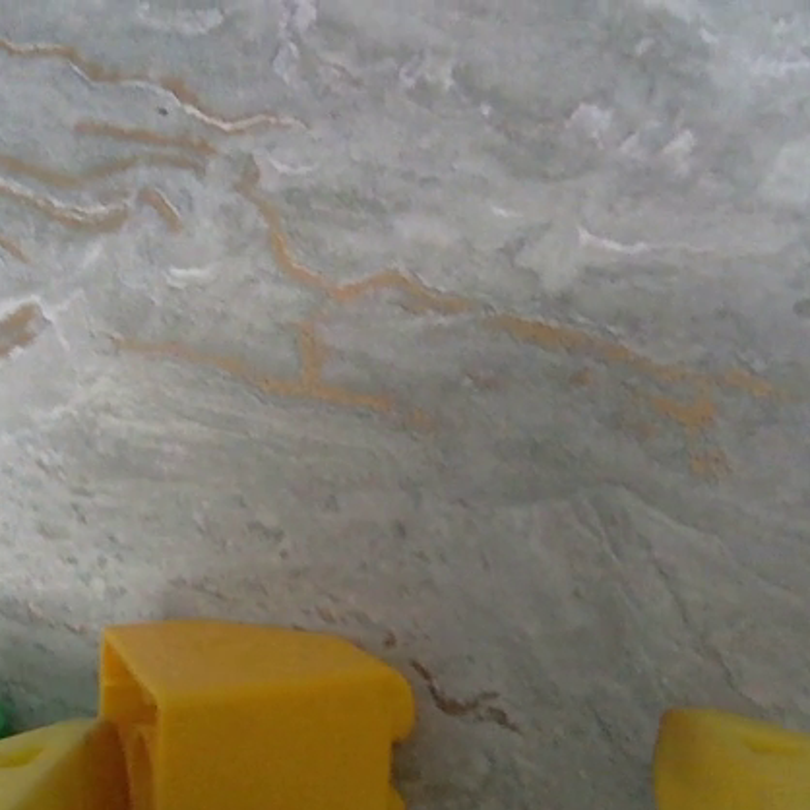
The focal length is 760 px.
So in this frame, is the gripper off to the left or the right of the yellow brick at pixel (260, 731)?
right
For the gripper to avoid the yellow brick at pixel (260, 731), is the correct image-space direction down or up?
down
